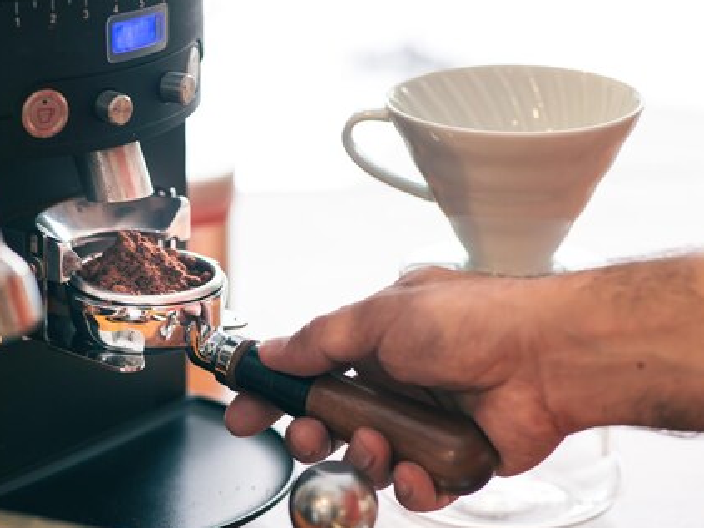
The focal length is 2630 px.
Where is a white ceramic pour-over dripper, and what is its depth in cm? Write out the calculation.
Position in the image: (506, 152)
Endpoints: (350, 155), (616, 152)
Span in pixels = √((616 - 350)² + (155 - 152)²) = 266 px
True span ≈ 12.8 cm
Depth = focal length · true span / span in pixels = 2630 · 12.8 / 266 = 126.6 cm
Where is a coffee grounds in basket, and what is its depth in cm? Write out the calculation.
Position in the image: (143, 267)
Endpoints: (82, 265), (210, 272)
Span in pixels = √((210 - 82)² + (272 - 265)²) = 128 px
True span ≈ 5.9 cm
Depth = focal length · true span / span in pixels = 2630 · 5.9 / 128 = 121.2 cm
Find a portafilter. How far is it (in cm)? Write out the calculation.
Position in the image: (288, 393)
Endpoints: (69, 283), (495, 467)
Span in pixels = √((495 - 69)² + (467 - 283)²) = 464 px
True span ≈ 20.9 cm
Depth = focal length · true span / span in pixels = 2630 · 20.9 / 464 = 118.5 cm
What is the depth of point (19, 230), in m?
1.207
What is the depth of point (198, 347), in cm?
118.9
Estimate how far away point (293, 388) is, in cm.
118.7
